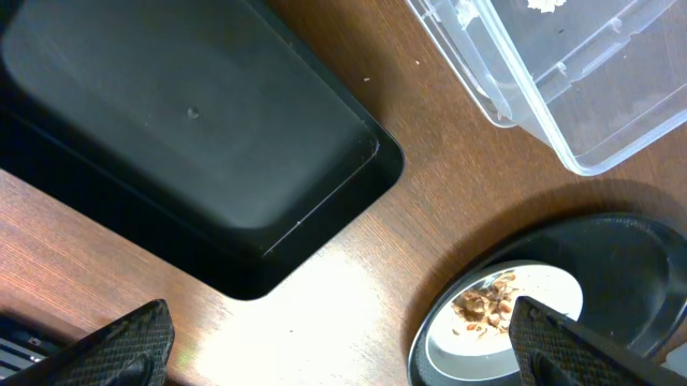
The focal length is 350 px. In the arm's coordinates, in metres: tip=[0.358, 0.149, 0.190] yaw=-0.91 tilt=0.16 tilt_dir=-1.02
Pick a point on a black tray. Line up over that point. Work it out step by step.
Black tray: at (620, 252)
Spot straight below the gripper: (305, 123)
Error right in the image ≈ 0.350 m
Error up in the image ≈ -0.161 m
Image right, in the arm's axes = (cos(yaw), sin(yaw)) = (cos(-0.91), sin(-0.91)) = (0.614, -0.790)
Image up, in the arm's axes = (-sin(yaw), cos(yaw)) = (0.790, 0.614)
Move = error right × image right + error up × image up = 0.350 × (0.614, -0.790) + (-0.161) × (0.790, 0.614) = (0.088, -0.375) m
Target = tip + move = (0.358, 0.149) + (0.088, -0.375) = (0.446, -0.226) m
Distance to move = √(0.088² + (-0.375)²) = 0.385 m
Lined up already (within 0.02 m)? 0.385 ≥ 0.02, so no
